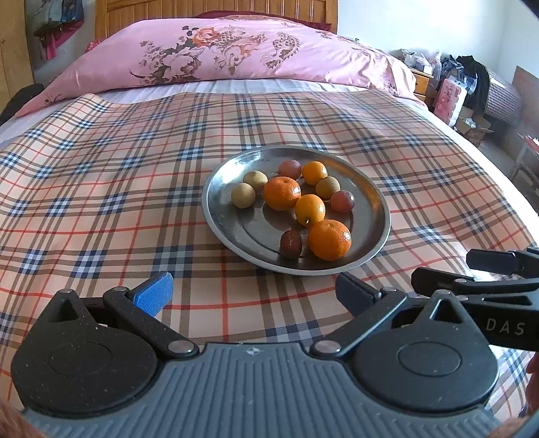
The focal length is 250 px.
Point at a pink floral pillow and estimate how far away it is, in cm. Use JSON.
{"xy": [236, 57], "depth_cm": 72.0}
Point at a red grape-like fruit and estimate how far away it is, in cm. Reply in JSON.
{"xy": [343, 200], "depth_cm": 28.2}
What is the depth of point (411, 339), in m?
0.054
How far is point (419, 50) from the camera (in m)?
1.701
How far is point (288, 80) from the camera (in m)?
0.771
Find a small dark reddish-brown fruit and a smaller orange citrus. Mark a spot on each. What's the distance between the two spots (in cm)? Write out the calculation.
Small dark reddish-brown fruit: pixel (291, 243), depth ≈ 23.6 cm
Smaller orange citrus: pixel (310, 209), depth ≈ 25.8 cm
Gap in the image plane ≈ 4.0 cm
Depth gap = 25.8 − 23.6 = 2.2 cm
Total distance = √(gap in the image plane² + depth gap²) = √(4.0² + 2.2²) = 4.6 cm
